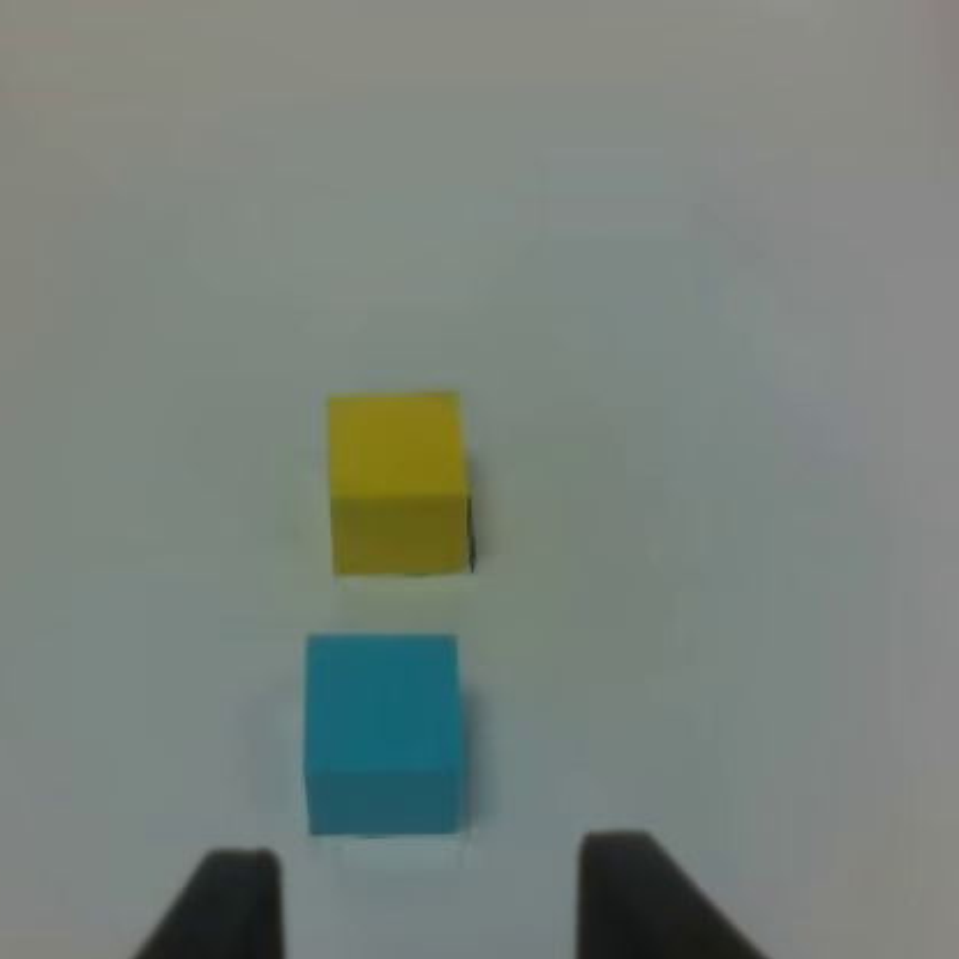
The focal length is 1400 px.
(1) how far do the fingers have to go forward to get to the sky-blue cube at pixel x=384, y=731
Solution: About 21.9 centimetres.
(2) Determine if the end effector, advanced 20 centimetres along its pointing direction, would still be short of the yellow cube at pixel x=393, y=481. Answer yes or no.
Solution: Yes
